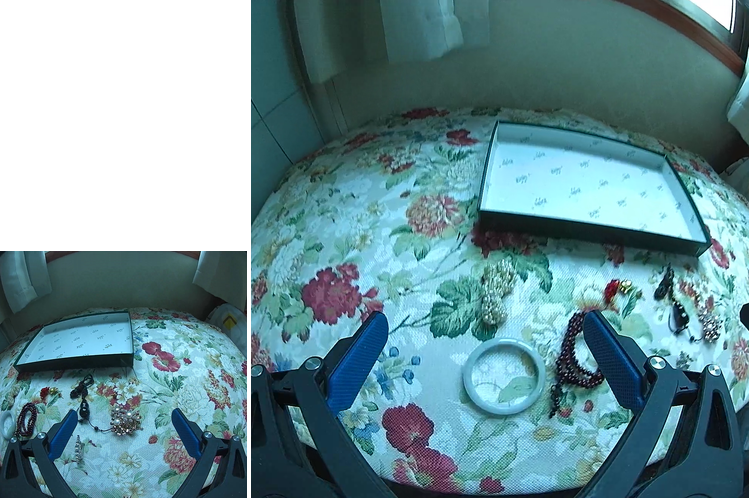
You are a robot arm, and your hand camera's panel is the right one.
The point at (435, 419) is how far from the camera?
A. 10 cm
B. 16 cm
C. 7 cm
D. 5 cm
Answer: B.
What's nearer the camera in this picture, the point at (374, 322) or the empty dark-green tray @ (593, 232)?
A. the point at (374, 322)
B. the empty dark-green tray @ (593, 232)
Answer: A.
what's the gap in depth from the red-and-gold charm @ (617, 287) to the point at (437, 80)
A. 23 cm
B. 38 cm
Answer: A.
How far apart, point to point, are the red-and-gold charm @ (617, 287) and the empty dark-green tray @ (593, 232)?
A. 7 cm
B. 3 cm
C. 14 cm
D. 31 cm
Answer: A.
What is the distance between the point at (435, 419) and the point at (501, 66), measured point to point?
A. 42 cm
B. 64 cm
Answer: B.
